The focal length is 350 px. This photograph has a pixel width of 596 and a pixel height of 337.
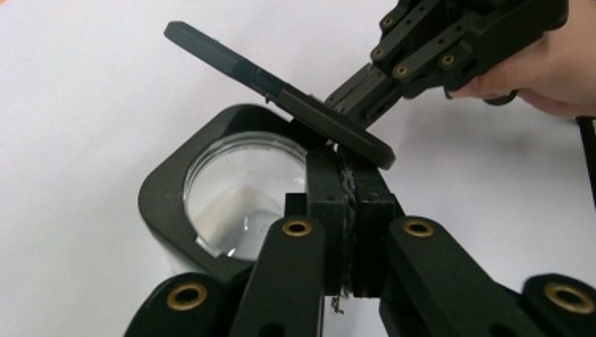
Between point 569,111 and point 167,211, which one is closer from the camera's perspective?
point 167,211

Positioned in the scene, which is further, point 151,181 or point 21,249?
point 21,249

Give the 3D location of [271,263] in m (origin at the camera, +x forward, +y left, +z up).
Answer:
(0.064, 0.005, -0.018)

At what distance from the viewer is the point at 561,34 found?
6.93 inches

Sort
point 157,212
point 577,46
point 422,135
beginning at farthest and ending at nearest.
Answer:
point 422,135
point 577,46
point 157,212

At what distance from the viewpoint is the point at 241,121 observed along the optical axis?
149 mm

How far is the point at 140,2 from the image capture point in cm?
30.8

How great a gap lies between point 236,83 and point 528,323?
0.256m

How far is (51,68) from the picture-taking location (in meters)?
0.255

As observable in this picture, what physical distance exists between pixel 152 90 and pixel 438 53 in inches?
7.84

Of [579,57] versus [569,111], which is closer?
[579,57]

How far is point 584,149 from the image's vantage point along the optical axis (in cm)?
29.4

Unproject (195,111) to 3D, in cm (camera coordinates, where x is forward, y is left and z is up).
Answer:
(25.4, 7.5, 4.2)

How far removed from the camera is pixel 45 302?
17.6 cm

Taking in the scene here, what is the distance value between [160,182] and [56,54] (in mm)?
211

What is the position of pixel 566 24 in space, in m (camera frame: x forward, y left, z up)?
(0.175, -0.139, 0.075)

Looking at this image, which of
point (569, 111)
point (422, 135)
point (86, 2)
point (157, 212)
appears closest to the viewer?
point (157, 212)

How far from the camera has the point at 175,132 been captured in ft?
0.793

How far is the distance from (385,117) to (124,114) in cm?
19.6

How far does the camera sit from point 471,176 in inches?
10.23

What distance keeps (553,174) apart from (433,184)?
109mm

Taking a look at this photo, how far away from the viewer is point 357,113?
17.7cm

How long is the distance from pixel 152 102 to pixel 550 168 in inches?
12.45
